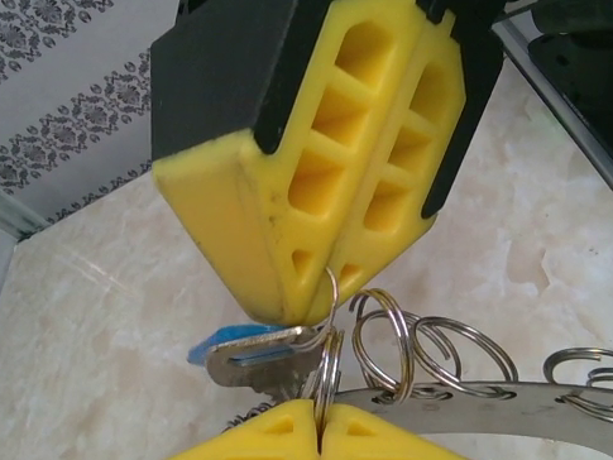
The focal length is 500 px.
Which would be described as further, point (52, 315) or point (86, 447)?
point (52, 315)

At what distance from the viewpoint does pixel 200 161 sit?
0.09 m

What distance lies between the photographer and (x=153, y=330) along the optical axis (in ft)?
1.61

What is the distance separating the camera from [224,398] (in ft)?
1.31

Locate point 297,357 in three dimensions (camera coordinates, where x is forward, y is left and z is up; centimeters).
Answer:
(10.0, 0.2, -2.6)

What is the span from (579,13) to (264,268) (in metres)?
0.31

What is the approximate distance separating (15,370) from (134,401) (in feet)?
0.70

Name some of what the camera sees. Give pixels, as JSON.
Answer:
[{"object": "blue key", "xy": [230, 338]}]

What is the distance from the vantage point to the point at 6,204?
785 mm

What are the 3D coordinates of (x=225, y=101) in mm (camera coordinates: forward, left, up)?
(83, 13, 21)

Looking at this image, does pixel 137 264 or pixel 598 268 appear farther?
pixel 137 264

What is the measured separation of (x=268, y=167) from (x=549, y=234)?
31.9cm

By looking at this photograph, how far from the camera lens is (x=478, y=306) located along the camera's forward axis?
33.9cm

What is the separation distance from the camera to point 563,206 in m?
0.35

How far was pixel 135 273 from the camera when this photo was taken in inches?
22.09

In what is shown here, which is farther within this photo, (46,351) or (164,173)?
(46,351)

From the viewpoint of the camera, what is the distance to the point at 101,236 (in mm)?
646

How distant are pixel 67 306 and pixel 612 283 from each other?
0.56m
